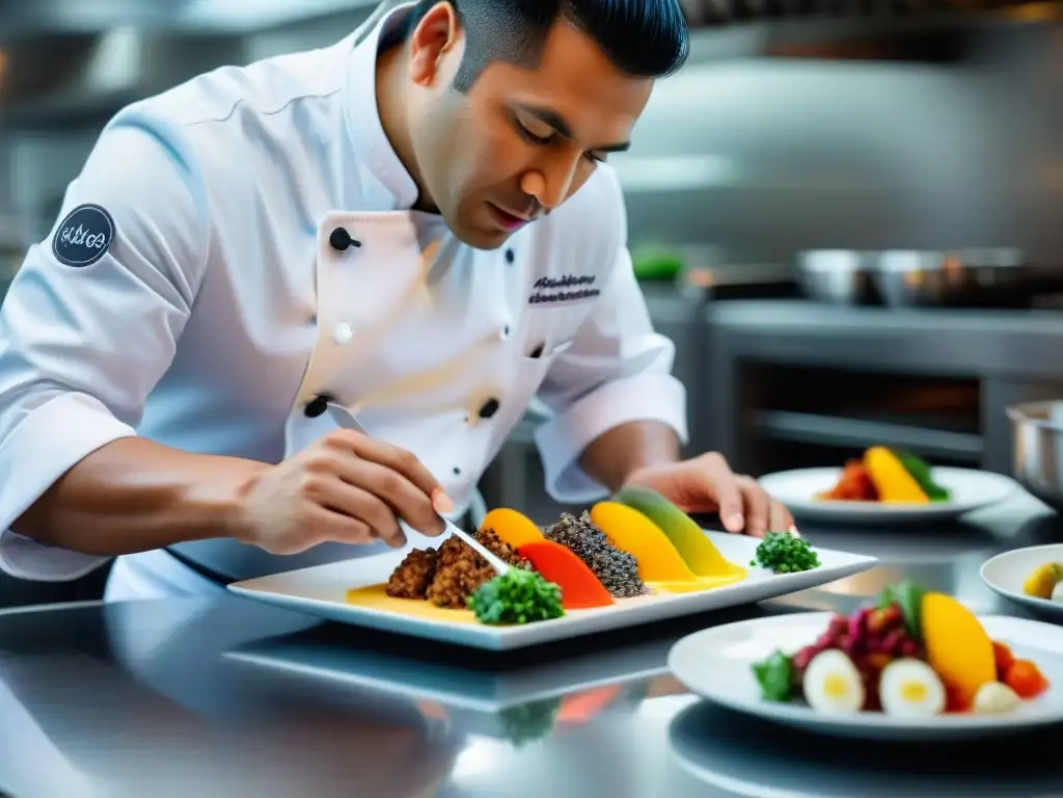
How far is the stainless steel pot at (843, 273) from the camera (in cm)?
405.5
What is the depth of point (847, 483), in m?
1.923
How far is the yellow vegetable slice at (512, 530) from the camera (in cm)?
139.6
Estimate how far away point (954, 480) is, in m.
1.913
